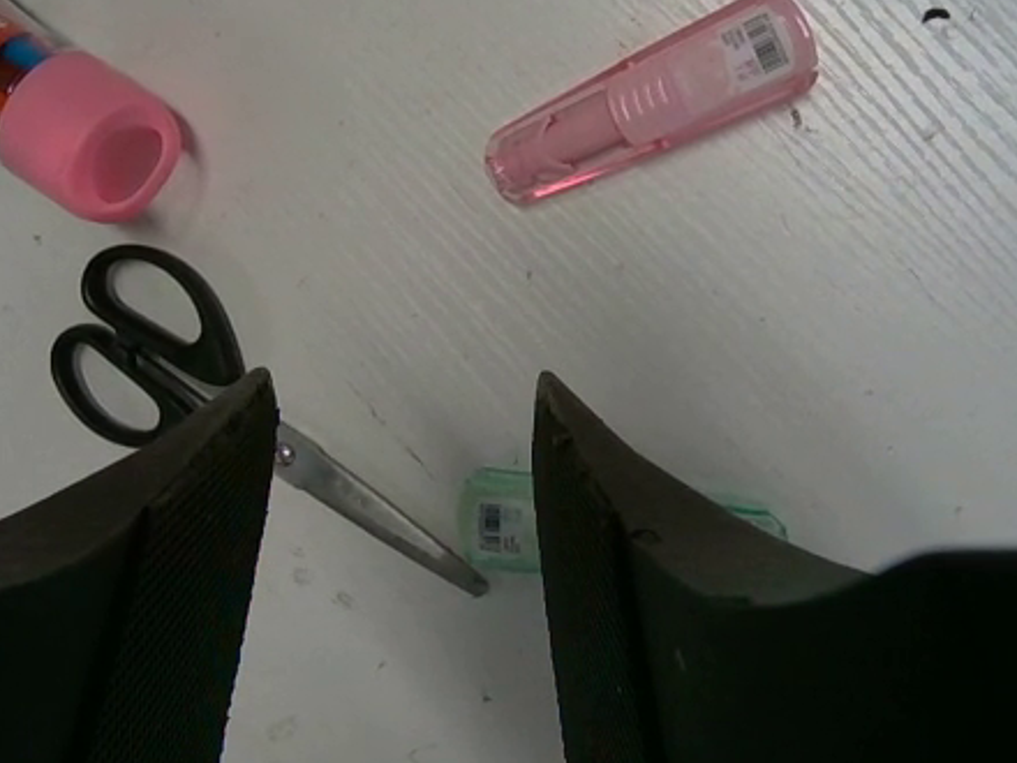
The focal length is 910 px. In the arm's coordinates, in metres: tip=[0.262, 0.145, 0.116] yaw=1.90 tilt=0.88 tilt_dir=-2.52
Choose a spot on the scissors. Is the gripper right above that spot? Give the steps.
Scissors: at (179, 371)
Spot straight below the gripper: (544, 331)
Offset right in the image ≈ -0.118 m
Offset up in the image ≈ -0.018 m
Image right, in the arm's axes = (cos(yaw), sin(yaw)) = (cos(1.90), sin(1.90)) = (-0.323, 0.946)
Image up, in the arm's axes = (-sin(yaw), cos(yaw)) = (-0.946, -0.323)
Move = offset right × image right + offset up × image up = -0.118 × (-0.323, 0.946) + (-0.018) × (-0.946, -0.323) = (0.055, -0.106) m
New position = tip + move = (0.262, 0.145) + (0.055, -0.106) = (0.317, 0.039) m
Length of the move = √(0.055² + (-0.106)²) = 0.119 m
Lined up (within 0.02 m)? 0.119 ≥ 0.02, so no
